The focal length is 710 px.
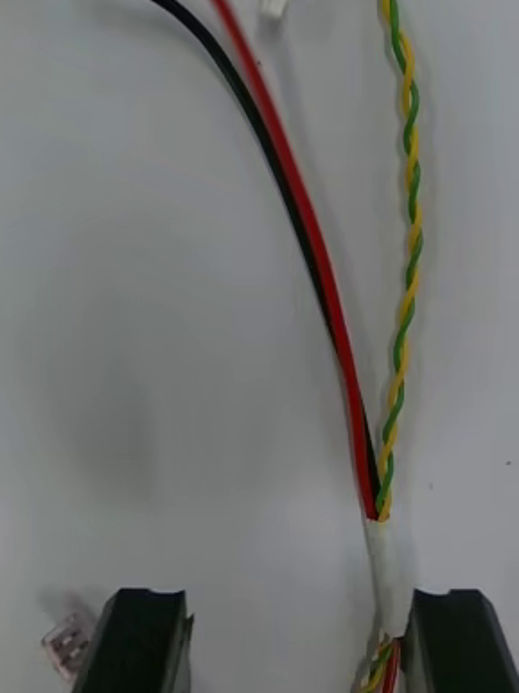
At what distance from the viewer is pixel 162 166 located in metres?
0.107

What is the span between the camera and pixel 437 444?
0.404 feet

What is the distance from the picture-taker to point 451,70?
3.96 inches

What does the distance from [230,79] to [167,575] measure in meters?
0.088

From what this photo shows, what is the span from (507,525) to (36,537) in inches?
3.30

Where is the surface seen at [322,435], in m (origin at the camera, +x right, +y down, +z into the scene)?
(0.011, 0.015, 0.123)

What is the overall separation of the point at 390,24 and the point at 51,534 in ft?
0.338

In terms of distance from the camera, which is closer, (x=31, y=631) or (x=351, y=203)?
(x=351, y=203)

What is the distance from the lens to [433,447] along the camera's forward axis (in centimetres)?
12.3

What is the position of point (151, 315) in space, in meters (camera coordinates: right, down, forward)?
(-0.017, -0.005, 0.116)

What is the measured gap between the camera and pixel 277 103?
0.339 ft

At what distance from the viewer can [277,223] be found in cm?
11.0

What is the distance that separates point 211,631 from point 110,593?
20 mm

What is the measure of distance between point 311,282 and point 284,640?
0.229 feet

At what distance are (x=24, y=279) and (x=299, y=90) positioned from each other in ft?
0.172

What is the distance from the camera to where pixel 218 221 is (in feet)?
0.361

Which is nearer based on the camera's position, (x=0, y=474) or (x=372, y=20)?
(x=372, y=20)

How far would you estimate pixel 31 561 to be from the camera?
0.439 ft

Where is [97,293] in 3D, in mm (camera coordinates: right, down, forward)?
(-26, -9, 115)

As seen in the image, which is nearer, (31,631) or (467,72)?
(467,72)

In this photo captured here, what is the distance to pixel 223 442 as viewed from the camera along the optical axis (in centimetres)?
12.4
